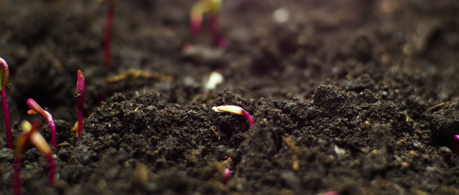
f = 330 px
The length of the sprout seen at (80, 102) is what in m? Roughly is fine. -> 0.02 m.
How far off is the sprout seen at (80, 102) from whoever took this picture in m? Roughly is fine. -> 0.11 m.
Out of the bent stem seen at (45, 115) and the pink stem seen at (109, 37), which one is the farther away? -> The pink stem.
